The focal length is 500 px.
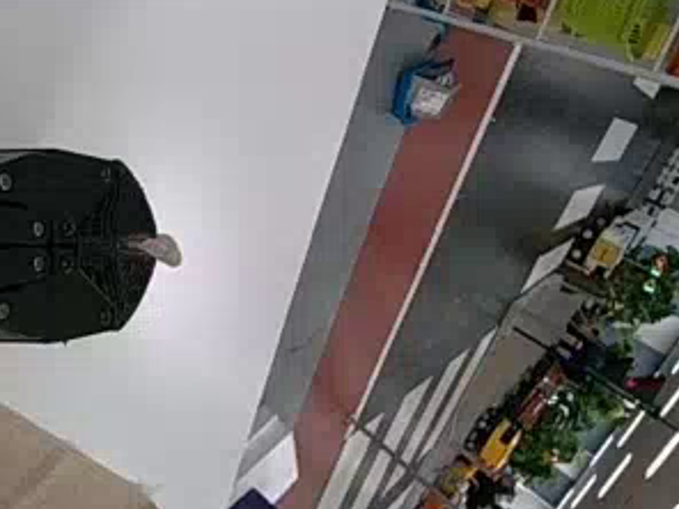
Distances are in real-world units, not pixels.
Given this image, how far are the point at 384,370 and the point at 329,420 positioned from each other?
589 mm

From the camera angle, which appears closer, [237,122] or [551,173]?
[237,122]

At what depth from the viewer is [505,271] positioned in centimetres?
537.2

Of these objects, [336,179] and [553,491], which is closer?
[336,179]

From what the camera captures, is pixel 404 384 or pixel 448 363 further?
pixel 448 363

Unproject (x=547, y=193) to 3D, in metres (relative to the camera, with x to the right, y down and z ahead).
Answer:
(2.096, -0.616, 5.076)

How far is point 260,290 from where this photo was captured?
587 millimetres

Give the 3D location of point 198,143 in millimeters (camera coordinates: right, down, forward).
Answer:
(-119, -94, 412)

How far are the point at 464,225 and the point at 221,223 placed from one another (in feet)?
10.886

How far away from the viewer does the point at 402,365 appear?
4166mm

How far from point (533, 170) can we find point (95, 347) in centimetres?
437.4

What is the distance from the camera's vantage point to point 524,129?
3.612 metres

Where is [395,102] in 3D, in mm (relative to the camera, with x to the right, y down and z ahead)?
(235, -643, 2090)

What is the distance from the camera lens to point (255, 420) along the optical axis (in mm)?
2505

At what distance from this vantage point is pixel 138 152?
0.373 metres

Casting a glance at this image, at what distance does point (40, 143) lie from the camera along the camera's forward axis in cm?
31.5

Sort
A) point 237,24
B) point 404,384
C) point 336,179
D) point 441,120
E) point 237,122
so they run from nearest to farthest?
point 237,24, point 237,122, point 336,179, point 441,120, point 404,384

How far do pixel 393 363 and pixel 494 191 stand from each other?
1.542 meters

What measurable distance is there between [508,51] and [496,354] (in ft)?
17.852

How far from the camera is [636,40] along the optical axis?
4.000ft

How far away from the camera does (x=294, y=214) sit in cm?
56.2

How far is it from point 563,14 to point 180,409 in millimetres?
1262

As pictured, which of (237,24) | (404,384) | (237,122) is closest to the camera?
(237,24)
